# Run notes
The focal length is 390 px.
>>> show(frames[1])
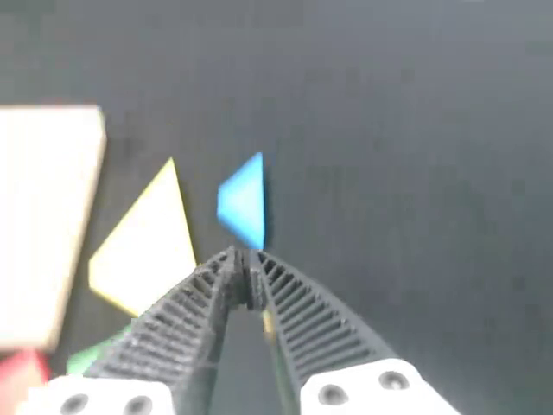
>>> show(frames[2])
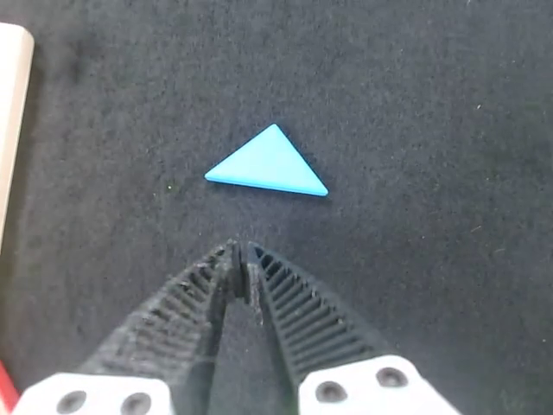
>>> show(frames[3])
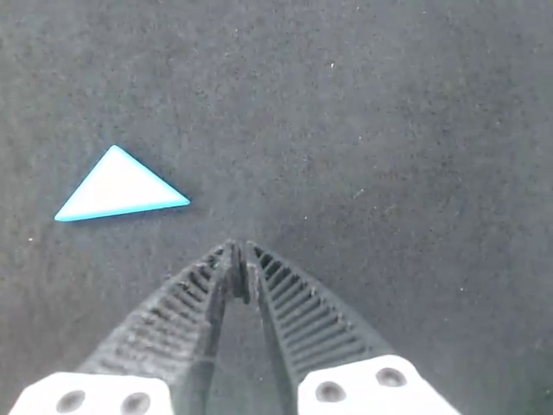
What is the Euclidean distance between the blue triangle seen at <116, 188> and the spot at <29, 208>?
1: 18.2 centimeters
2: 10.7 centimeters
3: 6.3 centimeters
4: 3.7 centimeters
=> 4: 3.7 centimeters
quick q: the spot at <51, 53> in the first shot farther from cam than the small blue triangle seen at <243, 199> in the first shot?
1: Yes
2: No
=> 1: Yes
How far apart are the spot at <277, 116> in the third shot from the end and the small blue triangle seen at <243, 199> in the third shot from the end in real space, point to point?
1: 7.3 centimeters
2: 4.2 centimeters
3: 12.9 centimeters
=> 1: 7.3 centimeters
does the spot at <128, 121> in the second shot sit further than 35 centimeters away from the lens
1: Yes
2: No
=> 2: No
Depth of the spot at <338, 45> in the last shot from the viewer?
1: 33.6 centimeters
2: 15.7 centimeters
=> 2: 15.7 centimeters
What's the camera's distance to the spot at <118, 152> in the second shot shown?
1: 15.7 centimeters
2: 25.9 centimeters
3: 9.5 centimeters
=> 1: 15.7 centimeters
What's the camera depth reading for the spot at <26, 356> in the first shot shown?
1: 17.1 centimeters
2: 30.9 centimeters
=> 1: 17.1 centimeters
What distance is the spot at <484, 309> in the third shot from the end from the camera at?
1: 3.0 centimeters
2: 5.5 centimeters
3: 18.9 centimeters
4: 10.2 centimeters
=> 3: 18.9 centimeters
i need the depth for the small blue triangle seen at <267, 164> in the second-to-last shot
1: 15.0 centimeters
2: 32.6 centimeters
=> 1: 15.0 centimeters
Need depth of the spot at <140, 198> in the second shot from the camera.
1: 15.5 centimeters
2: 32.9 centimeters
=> 1: 15.5 centimeters
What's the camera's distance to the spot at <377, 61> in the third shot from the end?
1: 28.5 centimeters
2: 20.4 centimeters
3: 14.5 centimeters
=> 1: 28.5 centimeters
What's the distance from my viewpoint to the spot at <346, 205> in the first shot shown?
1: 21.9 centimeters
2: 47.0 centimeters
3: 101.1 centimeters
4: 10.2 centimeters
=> 1: 21.9 centimeters
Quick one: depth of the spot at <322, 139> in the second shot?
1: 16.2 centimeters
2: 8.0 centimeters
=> 1: 16.2 centimeters
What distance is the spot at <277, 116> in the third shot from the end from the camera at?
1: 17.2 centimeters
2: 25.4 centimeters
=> 2: 25.4 centimeters
